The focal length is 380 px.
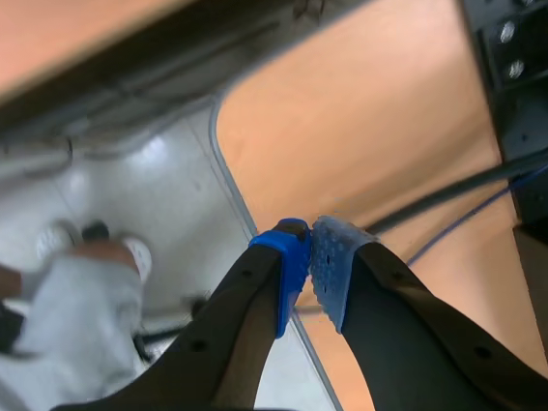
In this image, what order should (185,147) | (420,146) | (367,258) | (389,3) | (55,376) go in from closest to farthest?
(367,258) → (389,3) → (420,146) → (55,376) → (185,147)

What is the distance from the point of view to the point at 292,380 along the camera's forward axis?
1306 mm

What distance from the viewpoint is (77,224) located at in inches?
47.59

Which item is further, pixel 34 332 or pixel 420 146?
pixel 34 332

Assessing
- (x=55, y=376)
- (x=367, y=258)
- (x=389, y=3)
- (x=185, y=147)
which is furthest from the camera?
(x=185, y=147)

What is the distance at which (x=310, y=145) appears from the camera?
0.354 meters

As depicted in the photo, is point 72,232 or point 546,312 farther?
point 72,232

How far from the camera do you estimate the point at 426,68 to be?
1.096 ft

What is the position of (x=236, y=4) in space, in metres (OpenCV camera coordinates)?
(-0.048, -0.254, 0.488)

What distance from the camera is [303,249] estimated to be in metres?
0.121

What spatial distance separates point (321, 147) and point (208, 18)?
26.1 centimetres

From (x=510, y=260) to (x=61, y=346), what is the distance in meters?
0.670

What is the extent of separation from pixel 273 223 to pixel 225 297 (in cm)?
29.3

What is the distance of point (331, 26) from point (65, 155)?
941 millimetres

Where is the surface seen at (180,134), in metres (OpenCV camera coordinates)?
(-0.275, -0.207, 1.126)

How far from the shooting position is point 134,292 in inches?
27.78

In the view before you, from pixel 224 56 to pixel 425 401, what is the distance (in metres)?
0.631

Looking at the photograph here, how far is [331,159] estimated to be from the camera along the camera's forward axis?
0.357 m

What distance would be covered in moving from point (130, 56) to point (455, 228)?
1.424 ft

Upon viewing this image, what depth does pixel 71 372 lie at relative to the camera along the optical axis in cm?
62.8

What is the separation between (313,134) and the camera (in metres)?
0.351

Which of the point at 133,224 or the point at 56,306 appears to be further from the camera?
the point at 133,224

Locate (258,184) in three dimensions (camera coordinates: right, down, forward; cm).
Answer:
(-1.5, -2.0, 36.5)
